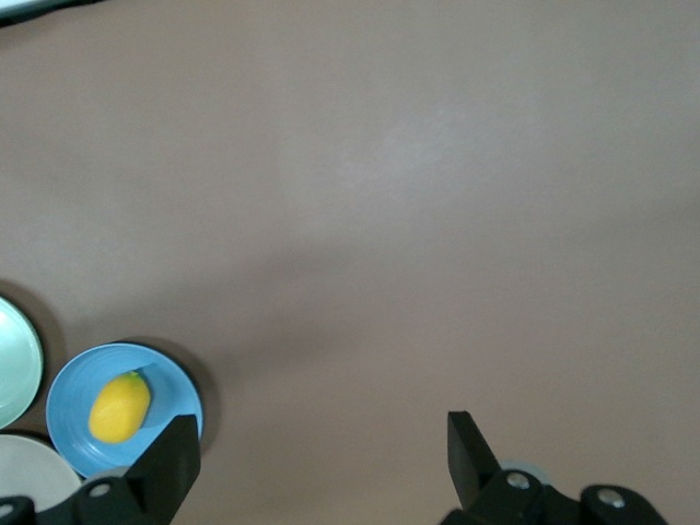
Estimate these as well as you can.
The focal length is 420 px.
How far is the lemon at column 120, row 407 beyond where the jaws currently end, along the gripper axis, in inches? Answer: About 12.7 in, forward only.
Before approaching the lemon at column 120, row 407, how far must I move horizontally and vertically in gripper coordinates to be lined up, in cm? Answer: You'd move 26.2 cm left and 14.9 cm down.
